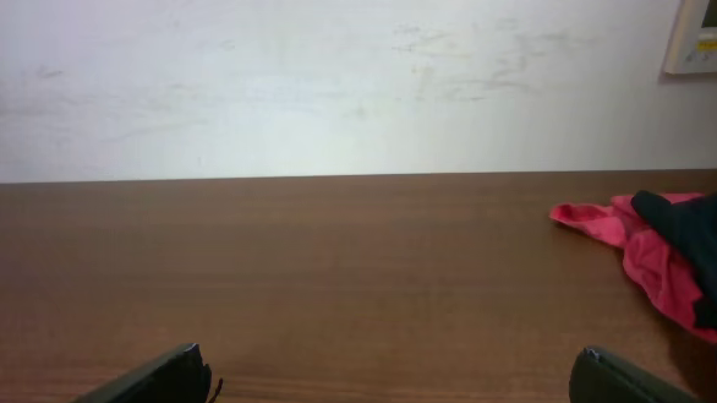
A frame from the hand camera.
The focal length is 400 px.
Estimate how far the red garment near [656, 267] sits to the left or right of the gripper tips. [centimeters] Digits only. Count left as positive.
-24.2
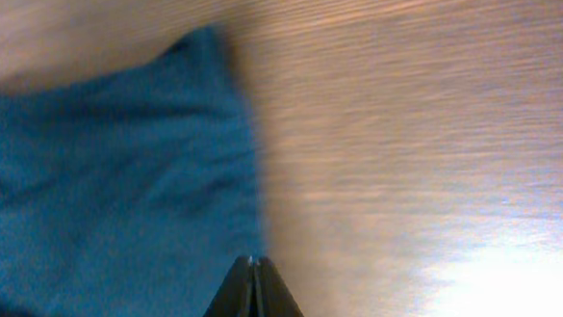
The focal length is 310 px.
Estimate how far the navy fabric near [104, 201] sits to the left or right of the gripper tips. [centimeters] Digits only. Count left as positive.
11.8
